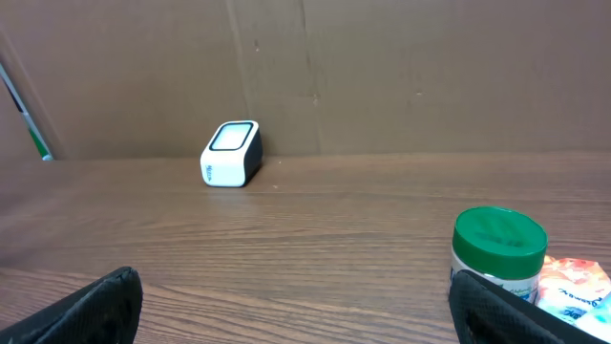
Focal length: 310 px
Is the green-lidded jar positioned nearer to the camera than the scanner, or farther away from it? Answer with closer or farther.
Closer
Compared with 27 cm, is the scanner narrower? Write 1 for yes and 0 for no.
1
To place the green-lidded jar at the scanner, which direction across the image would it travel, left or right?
Left
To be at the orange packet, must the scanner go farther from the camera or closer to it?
Closer
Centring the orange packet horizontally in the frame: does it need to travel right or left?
Left
